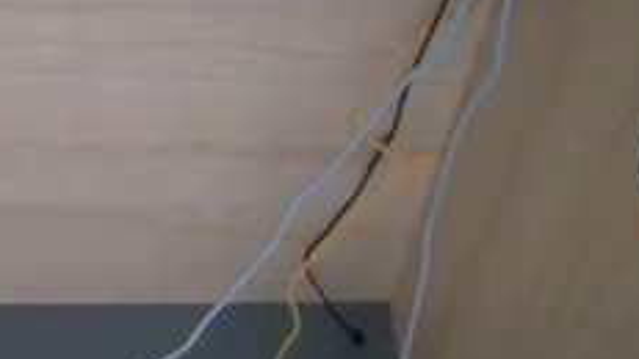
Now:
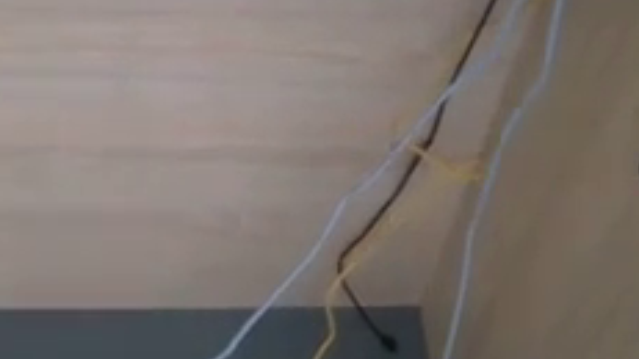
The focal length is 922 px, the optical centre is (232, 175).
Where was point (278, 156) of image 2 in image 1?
[240, 150]
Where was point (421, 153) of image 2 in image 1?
[382, 148]
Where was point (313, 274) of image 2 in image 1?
[275, 269]
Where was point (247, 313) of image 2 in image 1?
[206, 307]
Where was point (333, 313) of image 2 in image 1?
[297, 308]
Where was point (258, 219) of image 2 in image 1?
[223, 213]
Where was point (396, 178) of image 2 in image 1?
[359, 173]
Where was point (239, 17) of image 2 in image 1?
[196, 11]
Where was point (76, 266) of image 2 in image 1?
[43, 260]
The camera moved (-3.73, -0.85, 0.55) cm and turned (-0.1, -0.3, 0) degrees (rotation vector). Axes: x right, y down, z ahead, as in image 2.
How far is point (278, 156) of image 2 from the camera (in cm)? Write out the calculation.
Match in image 1: (240, 150)
Lens distortion: small
Corrected for the turn = (240, 150) rotated by (0.1, 0.3, 0) degrees = (245, 148)
Parallax in x = 245 - 278 = -33 px
Pixels from centre = 245 - 232 = 13 px
Depth = (focal length * move right - pixels from centre * move ahead) / parallax = (922 * (-3.73) - 13 * 0.55) / (-33) = (-3439.06 - 7.15) / (-33) = -3446.21 / (-33) = 104.4 cm
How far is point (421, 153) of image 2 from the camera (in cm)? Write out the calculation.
Match in image 1: (382, 148)
Lens distortion: small
Corrected for the turn = (382, 148) rotated by (0.1, 0.3, 0) degrees = (387, 146)
Parallax in x = 387 - 421 = -34 px
Pixels from centre = 387 - 232 = 155 px
Depth = (focal length * move right - pixels from centre * move ahead) / parallax = (922 * (-3.73) - 155 * 0.55) / (-34) = (-3439.06 - 85.25) / (-34) = -3524.31 / (-34) = 103.7 cm
